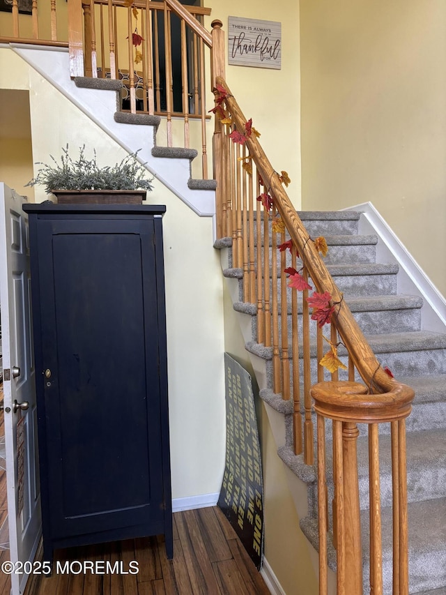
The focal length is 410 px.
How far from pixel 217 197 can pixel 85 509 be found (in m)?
1.85

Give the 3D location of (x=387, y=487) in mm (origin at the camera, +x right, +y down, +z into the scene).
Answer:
(644, 744, 1610)

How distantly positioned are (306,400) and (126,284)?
3.41 ft

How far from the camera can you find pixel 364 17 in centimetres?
295

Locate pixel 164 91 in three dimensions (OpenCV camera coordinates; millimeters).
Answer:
(-700, -2452, 4898)

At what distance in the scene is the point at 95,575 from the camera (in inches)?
82.4

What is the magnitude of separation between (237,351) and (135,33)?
1985 millimetres

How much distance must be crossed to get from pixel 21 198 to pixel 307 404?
1850 millimetres

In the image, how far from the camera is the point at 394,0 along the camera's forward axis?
8.68 ft

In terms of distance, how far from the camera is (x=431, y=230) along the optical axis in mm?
2418

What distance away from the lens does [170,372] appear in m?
2.57

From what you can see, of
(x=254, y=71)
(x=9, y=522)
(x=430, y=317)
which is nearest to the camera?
(x=9, y=522)

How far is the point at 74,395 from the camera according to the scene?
199 centimetres

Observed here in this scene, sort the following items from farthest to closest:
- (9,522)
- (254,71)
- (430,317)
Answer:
(254,71) → (430,317) → (9,522)

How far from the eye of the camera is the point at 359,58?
3.04 m

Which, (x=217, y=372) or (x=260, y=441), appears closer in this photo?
(x=260, y=441)

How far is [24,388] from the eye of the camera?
209 centimetres

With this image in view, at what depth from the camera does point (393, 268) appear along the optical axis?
2.67 m

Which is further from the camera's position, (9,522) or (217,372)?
(217,372)

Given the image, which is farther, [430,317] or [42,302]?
[430,317]

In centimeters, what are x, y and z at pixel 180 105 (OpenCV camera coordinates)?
(-51, -233, 502)

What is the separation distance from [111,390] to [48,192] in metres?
1.07

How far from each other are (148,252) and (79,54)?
1.25 meters
